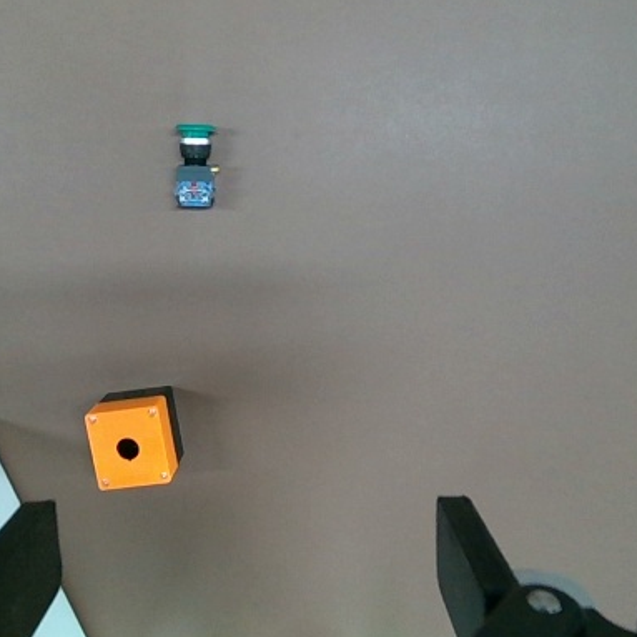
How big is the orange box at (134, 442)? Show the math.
Physical size ≈ 9.0 cm
Edge pixels: (126, 392), (142, 484)
Apparent size = sqrt((142 - 126)^2 + (484 - 392)^2) = 93 px
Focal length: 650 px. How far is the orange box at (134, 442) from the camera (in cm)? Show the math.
Depth = focal length * physical size / apparent size = 650 * 9.0 / 93 = 62.9 cm
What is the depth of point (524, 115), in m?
0.611
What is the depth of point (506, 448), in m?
0.664
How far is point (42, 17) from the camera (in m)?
0.617
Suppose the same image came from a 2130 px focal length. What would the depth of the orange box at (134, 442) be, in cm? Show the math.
Depth = focal length * physical size / apparent size = 2130 * 9.0 / 93 = 206.1 cm
